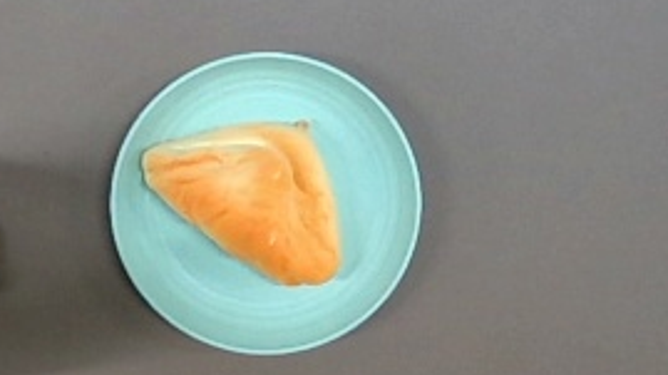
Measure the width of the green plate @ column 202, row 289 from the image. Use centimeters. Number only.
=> 20.0
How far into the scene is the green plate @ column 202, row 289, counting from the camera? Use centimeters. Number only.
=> 64.0
